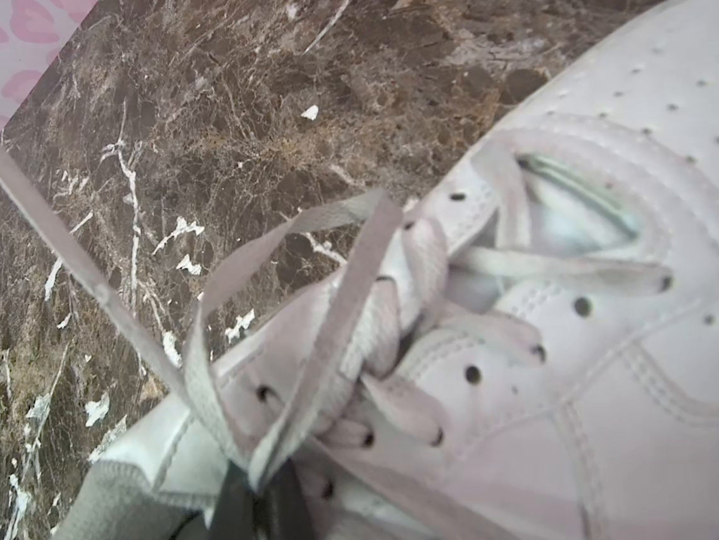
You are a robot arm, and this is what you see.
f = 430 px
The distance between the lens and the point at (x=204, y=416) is 86 millimetres.
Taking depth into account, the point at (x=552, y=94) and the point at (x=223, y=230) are 173 millimetres apart.
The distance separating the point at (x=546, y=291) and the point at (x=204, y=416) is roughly 75 millimetres.
